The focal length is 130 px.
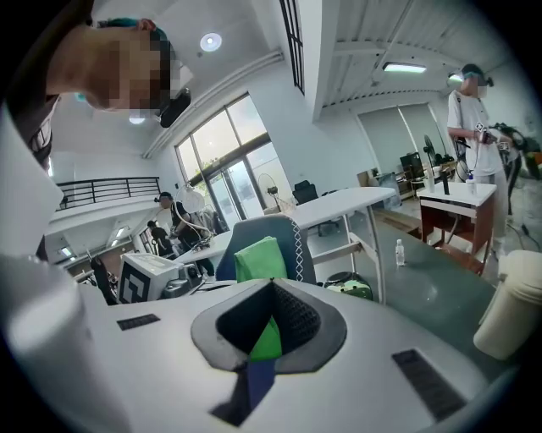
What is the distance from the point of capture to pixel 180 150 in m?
4.08

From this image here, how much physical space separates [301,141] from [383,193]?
326.5cm

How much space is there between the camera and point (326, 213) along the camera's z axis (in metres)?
0.42

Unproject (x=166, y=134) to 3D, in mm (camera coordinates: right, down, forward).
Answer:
(-3749, -2930, 3341)

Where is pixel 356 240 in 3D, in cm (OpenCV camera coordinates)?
(54.9, 16.0, 74.2)

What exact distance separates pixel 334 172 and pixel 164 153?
6.00 metres

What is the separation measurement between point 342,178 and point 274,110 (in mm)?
2639

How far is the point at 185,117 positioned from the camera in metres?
3.14

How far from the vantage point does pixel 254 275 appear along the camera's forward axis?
0.14 meters

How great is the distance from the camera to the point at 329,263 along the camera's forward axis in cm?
145.8

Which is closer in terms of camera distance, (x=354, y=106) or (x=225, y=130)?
(x=354, y=106)

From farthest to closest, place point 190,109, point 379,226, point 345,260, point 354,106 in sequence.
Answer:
point 190,109 > point 354,106 > point 379,226 > point 345,260

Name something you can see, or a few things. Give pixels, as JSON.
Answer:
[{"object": "cloth", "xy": [257, 259]}]

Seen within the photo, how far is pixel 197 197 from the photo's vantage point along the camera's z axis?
2.289 feet

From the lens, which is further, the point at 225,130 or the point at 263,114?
the point at 225,130

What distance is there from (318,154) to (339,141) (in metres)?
0.67

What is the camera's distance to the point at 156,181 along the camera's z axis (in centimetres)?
405.0

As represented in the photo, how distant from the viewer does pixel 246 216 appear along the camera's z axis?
13.106ft
